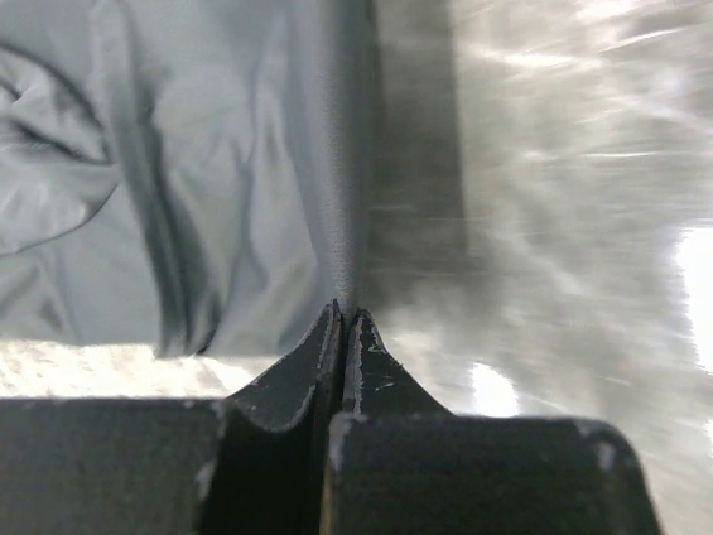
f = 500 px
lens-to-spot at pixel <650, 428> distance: 184 millimetres
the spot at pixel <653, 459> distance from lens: 185 millimetres
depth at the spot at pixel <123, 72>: 261 millimetres
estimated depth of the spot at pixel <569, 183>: 189 millimetres
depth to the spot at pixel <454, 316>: 211 millimetres
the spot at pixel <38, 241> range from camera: 289 millimetres
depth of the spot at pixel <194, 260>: 256 millimetres
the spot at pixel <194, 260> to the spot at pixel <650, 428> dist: 218 millimetres
